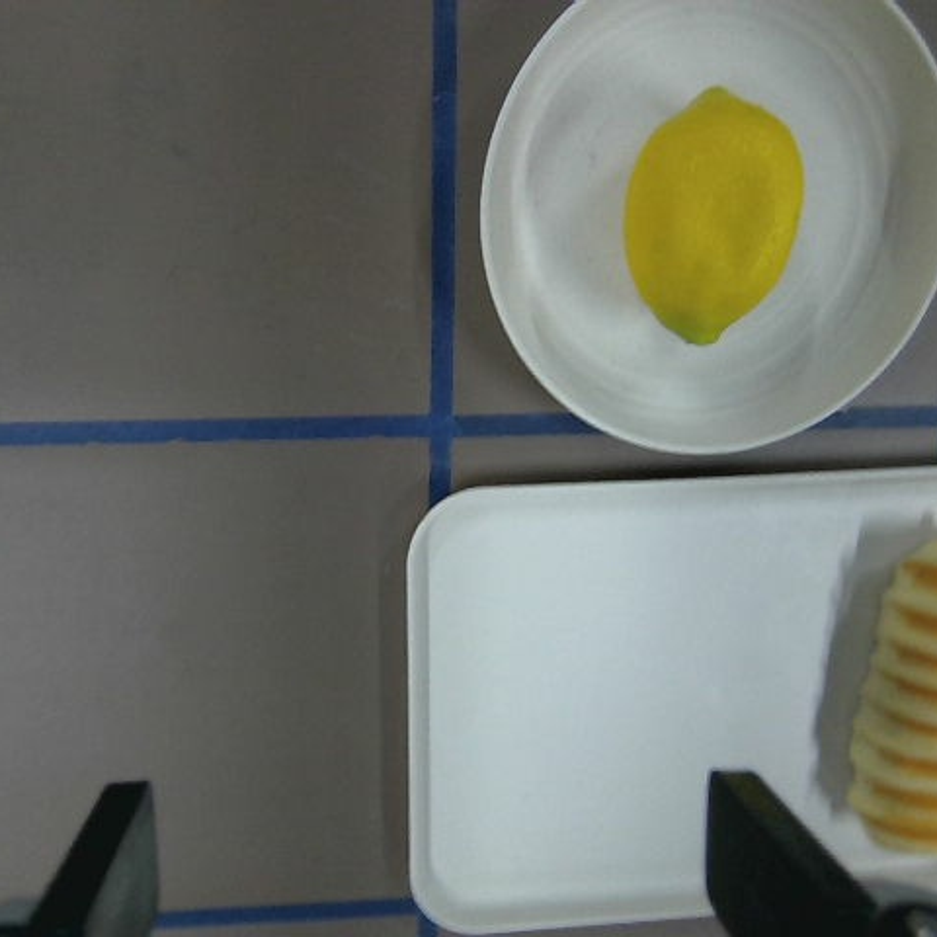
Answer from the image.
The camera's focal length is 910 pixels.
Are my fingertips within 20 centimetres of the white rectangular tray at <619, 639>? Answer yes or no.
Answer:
no
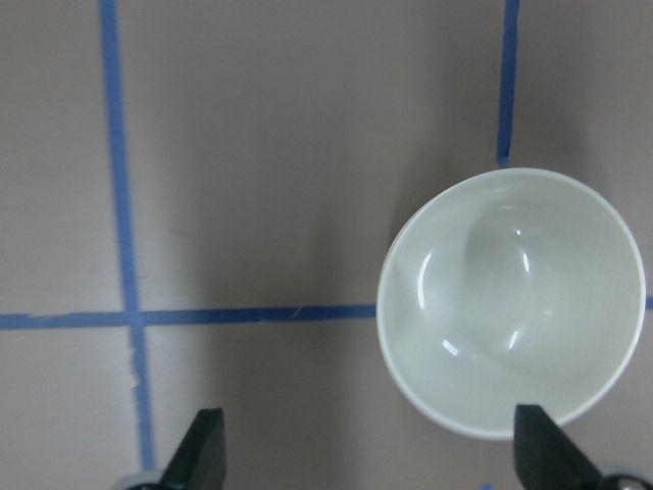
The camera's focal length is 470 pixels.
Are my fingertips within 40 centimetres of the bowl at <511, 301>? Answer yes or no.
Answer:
yes
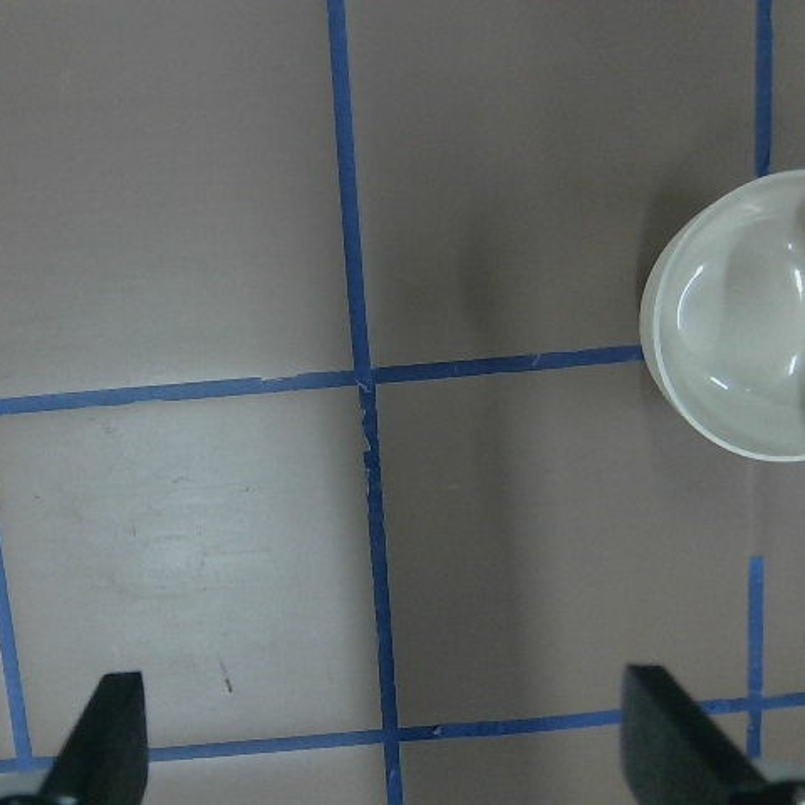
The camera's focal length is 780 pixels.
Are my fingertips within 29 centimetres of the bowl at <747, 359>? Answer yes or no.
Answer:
no
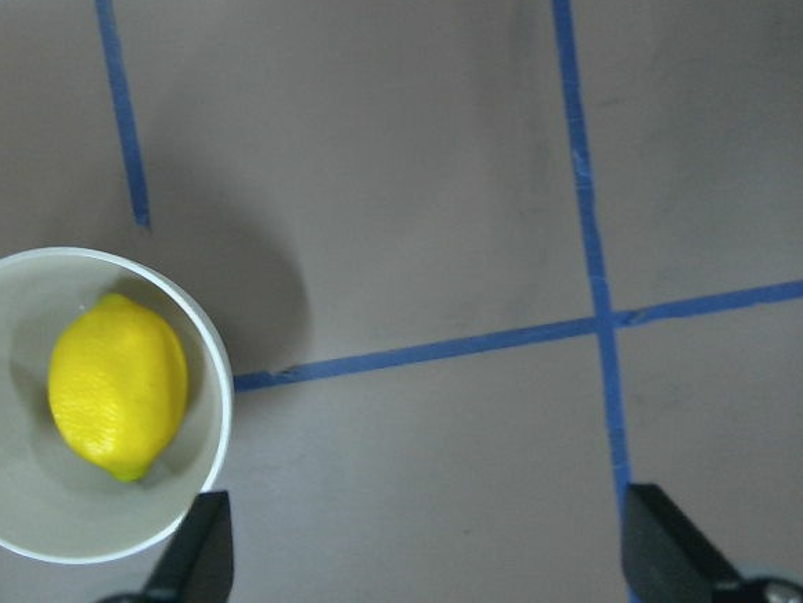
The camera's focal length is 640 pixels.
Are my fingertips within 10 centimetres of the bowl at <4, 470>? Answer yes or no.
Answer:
no
